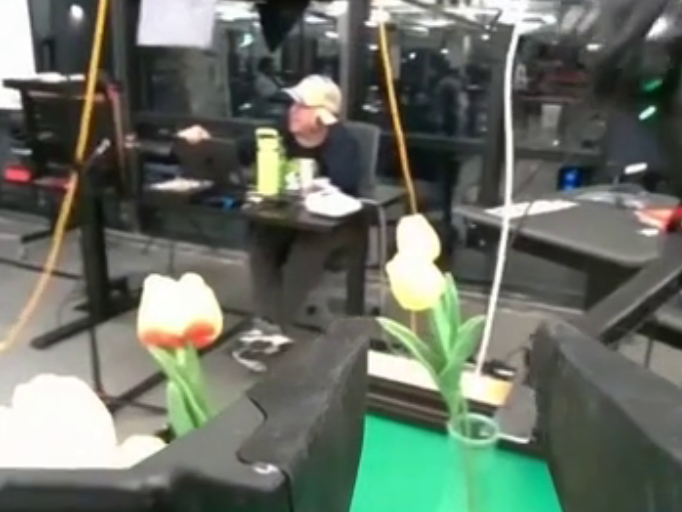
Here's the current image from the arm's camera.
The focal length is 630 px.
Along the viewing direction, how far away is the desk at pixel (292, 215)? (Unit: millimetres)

Around 2171 mm.

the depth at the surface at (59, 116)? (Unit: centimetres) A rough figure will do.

Around 233 cm.

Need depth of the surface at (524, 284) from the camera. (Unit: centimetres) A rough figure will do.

Around 325 cm.

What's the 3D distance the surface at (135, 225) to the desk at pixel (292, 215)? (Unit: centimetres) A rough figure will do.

Around 218 cm.

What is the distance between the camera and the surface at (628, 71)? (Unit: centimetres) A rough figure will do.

Around 52 cm.

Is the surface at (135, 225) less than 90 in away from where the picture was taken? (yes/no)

No.

